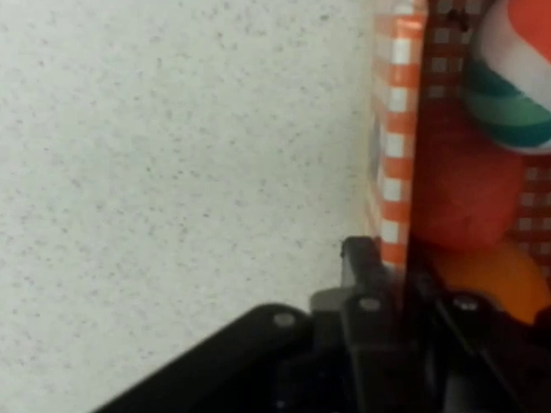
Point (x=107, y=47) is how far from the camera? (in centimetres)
26.1 centimeters.
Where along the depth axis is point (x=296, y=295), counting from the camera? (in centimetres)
30.1 centimeters.
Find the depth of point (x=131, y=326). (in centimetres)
31.0 centimeters.
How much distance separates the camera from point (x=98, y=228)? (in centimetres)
29.1 centimeters.
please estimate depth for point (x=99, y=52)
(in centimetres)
26.2 centimeters.
